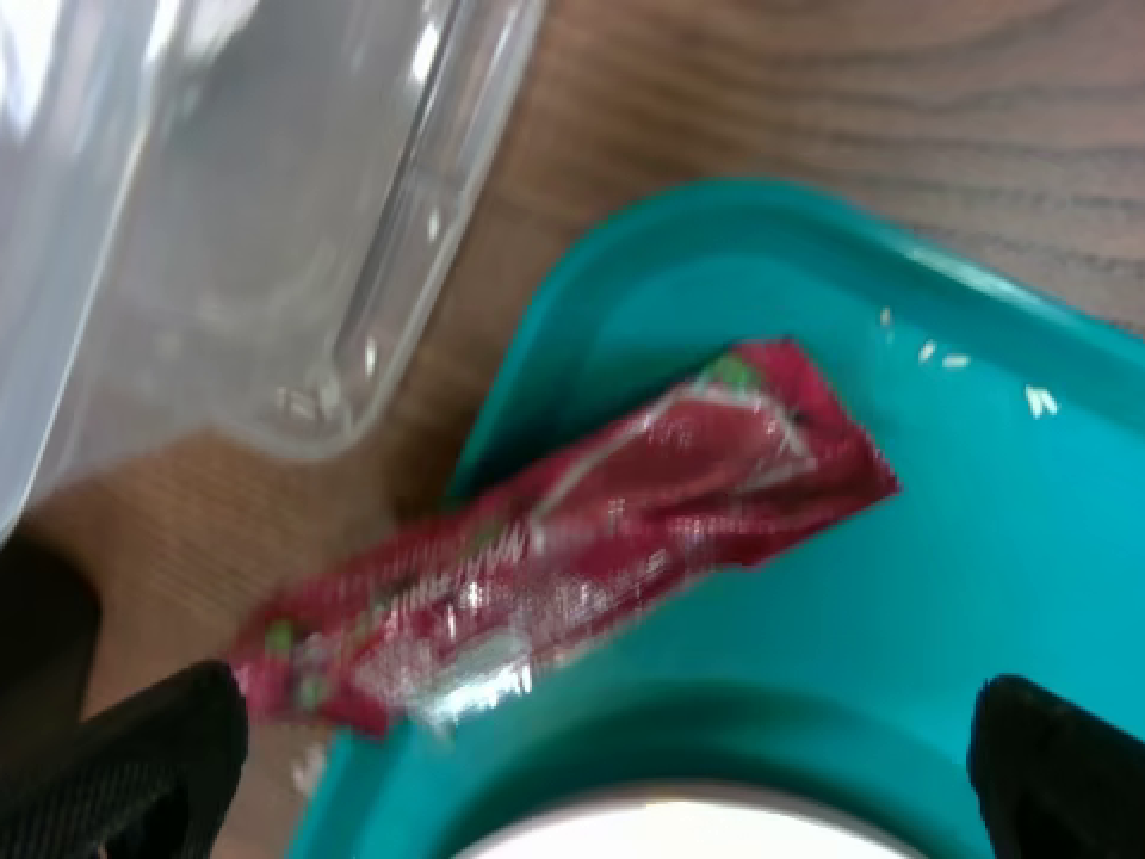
Taking its longest dimension, the red snack wrapper near (521, 612) measures about 0.13 metres.
The real-world distance between the red snack wrapper near (521, 612) and the teal tray near (1088, 552) is approximately 0.13 metres.
